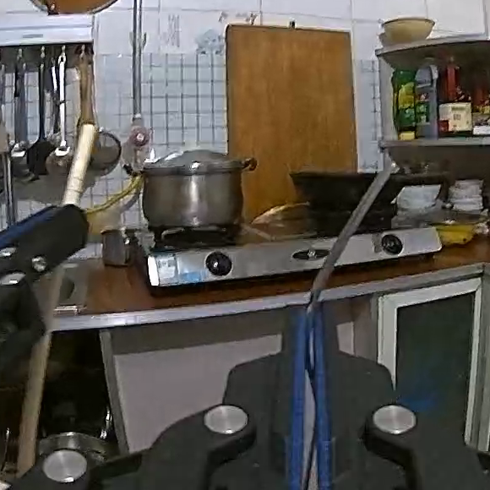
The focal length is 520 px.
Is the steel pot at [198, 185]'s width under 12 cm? No
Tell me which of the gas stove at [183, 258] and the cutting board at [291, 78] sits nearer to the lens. gas stove
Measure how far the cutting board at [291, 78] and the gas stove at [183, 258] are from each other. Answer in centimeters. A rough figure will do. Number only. 79
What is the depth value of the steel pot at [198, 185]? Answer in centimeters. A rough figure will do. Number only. 115
